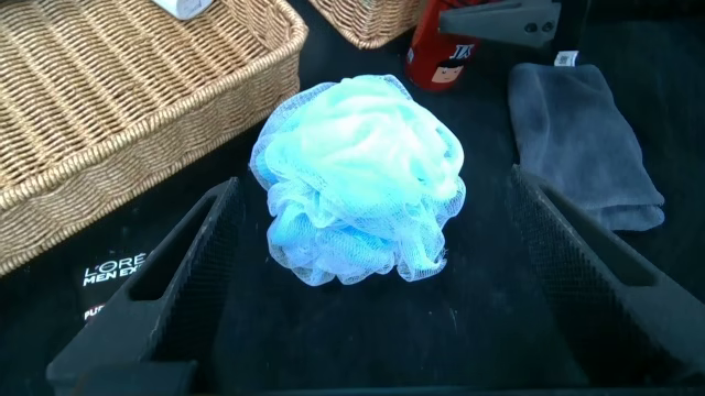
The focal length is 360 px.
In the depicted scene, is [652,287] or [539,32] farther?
[539,32]

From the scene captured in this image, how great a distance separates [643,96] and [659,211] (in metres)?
0.16

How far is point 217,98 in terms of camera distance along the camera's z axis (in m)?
0.24

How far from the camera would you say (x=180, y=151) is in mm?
264

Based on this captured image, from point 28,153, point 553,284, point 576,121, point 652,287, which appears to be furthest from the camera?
point 576,121

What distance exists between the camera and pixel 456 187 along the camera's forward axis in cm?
21.2

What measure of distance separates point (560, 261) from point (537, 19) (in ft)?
0.65

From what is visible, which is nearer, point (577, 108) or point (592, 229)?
point (592, 229)

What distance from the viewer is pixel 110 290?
230 mm

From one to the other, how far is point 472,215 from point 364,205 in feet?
0.48

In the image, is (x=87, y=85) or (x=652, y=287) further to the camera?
(x=87, y=85)

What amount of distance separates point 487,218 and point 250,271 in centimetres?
20.0

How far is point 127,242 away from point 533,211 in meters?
0.26

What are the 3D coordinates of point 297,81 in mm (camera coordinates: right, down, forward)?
(-41, -98, 305)

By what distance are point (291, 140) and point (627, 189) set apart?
0.30 m

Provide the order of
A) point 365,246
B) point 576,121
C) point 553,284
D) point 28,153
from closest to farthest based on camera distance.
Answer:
point 553,284 < point 365,246 < point 28,153 < point 576,121

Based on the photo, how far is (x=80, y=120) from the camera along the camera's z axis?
0.909 ft

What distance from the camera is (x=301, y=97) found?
23.4 centimetres

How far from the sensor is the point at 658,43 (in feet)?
1.42

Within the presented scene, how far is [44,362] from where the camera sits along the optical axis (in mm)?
218

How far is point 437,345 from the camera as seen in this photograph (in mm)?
258

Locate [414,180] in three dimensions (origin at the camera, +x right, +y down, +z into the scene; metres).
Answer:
(0.039, -0.009, 0.201)

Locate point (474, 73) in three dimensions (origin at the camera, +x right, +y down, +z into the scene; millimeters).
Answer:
(133, -129, 368)
